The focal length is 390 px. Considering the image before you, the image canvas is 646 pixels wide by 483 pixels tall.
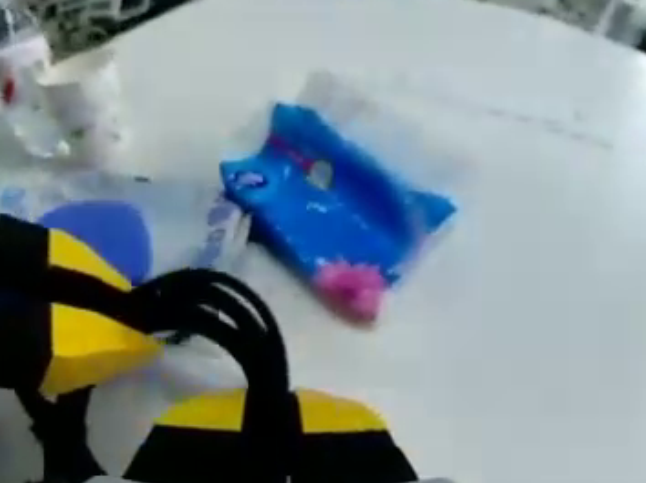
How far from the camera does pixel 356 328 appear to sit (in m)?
0.18

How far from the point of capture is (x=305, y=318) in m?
0.18

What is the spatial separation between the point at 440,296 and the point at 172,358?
0.14 metres

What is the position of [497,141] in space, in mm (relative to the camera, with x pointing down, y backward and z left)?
(-80, -292, -147)

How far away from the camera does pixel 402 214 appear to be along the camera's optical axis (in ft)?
0.64

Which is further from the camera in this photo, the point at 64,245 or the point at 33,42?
the point at 33,42

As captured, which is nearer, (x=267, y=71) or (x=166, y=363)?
(x=166, y=363)

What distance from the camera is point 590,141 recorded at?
0.991 feet

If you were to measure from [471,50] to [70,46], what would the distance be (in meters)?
3.92

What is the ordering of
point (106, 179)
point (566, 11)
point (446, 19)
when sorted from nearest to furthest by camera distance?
point (106, 179) → point (446, 19) → point (566, 11)

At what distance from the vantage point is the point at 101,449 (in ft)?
0.43

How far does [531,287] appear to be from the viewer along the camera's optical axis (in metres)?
0.19

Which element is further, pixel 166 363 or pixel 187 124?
pixel 187 124

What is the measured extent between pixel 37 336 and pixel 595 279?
0.895ft

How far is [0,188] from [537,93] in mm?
557

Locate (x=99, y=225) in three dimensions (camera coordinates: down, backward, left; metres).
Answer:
(-0.009, -0.209, 0.136)

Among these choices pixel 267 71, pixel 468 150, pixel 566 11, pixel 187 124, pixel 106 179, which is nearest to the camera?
pixel 106 179

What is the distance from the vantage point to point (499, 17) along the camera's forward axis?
60.7cm

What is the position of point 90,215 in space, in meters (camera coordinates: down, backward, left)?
(-0.015, -0.214, 0.147)

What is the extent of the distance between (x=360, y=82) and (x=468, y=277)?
244mm

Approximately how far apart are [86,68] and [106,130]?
0.209 ft

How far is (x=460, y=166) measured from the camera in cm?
26.7

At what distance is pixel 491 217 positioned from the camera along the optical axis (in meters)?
0.23
